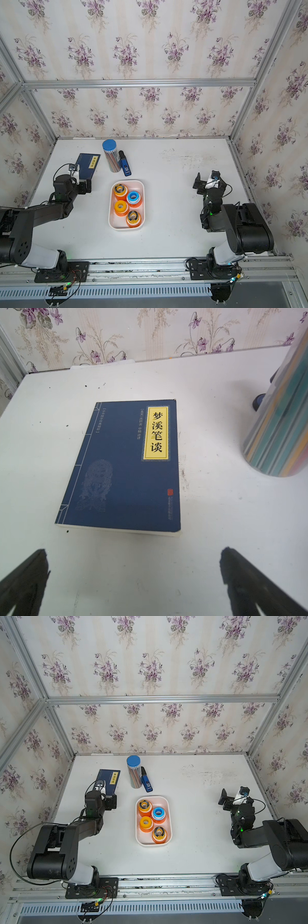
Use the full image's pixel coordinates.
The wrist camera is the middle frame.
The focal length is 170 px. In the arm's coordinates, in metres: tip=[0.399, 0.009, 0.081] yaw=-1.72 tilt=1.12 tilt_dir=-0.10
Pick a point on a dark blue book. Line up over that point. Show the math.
Dark blue book: pixel (125, 473)
Where the gripper would land: (147, 573)
Error right in the image ~ -0.024 m
Error up in the image ~ 0.094 m
Image right, in the arm's axes = (cos(yaw), sin(yaw)) = (cos(-1.72), sin(-1.72)) = (-0.149, -0.989)
Image up, in the arm's axes = (-sin(yaw), cos(yaw)) = (0.989, -0.149)
Move = error right * image right + error up * image up = -0.024 * (-0.149, -0.989) + 0.094 * (0.989, -0.149) = (0.097, 0.010) m
New position = tip + move = (0.399, 0.009) + (0.097, 0.010) = (0.496, 0.019) m
Length of the move = sqrt(0.097**2 + 0.010**2) = 0.098 m
Already lined up (within 0.02 m)? 0.098 >= 0.02, so no
